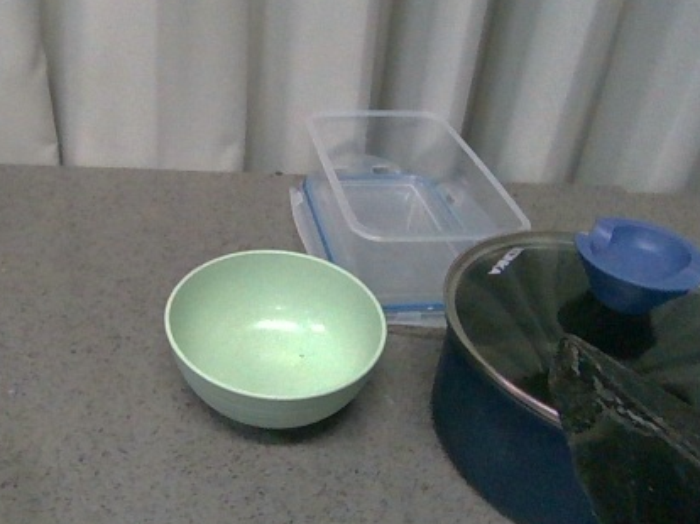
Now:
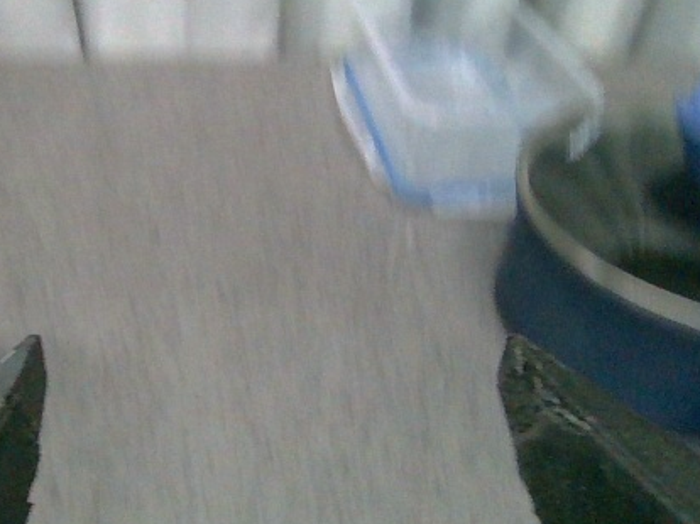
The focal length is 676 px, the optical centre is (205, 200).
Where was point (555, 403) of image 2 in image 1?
on the gripper
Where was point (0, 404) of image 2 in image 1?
on the gripper
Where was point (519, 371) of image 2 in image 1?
on the gripper
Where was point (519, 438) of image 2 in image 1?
on the gripper
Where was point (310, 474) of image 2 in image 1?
out of view
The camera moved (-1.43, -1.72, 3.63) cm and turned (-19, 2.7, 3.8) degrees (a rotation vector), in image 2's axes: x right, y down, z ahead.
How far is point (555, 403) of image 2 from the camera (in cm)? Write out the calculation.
Same point in image 1: it moves with the camera, so can't triangulate
Depth by eye: about 8.5 cm
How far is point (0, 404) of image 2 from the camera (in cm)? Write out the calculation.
Same point in image 1: it moves with the camera, so can't triangulate
Depth by eye: about 8.4 cm
